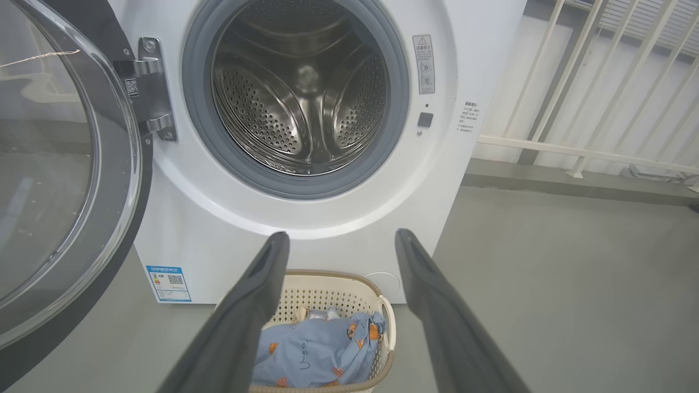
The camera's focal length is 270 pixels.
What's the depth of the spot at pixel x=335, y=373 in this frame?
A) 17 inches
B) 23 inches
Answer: A
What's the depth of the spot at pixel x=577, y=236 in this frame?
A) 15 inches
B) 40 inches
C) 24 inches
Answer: B
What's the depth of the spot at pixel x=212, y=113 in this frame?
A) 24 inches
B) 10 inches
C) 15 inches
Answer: C
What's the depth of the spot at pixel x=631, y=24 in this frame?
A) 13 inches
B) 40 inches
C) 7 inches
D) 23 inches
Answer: B
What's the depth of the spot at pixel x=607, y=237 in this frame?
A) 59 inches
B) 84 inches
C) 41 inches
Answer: C
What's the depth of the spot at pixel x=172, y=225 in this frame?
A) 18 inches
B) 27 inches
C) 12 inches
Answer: A
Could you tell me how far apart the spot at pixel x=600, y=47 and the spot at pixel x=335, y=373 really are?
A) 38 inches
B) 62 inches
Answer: B
